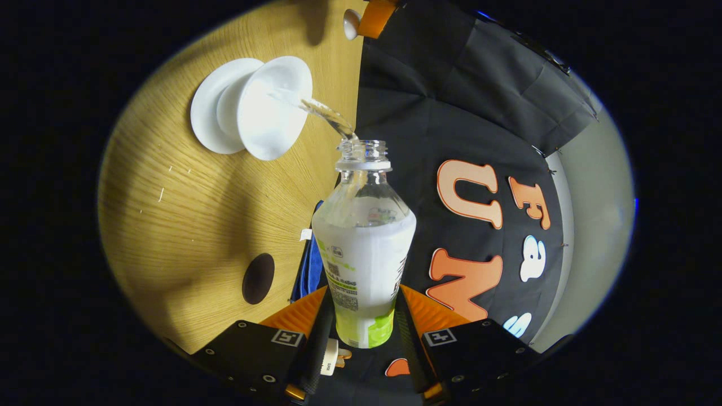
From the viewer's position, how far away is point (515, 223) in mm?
531

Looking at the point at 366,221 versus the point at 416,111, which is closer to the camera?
the point at 366,221

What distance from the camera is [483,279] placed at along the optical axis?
17.43 inches

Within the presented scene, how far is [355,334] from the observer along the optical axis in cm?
11.3

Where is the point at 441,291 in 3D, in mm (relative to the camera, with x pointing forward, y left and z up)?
(436, -228, -273)

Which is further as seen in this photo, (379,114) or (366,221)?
(379,114)

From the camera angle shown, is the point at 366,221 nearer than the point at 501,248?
Yes

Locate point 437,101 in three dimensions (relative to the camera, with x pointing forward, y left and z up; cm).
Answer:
(59.5, -31.8, 51.6)

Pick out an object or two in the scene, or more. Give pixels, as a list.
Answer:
- clear water bottle [364,254]
- dark coaster [258,278]
- teacup [273,107]

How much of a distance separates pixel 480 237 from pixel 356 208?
1.904ft

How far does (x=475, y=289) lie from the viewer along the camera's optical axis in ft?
1.415

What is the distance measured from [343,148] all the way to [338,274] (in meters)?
0.075

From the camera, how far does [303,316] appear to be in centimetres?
8.7

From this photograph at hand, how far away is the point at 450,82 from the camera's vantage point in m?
0.527

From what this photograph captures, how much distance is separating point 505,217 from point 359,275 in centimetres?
70.8

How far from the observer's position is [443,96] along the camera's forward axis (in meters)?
0.581

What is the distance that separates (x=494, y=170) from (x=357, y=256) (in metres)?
0.797

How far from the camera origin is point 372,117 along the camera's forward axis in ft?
2.027
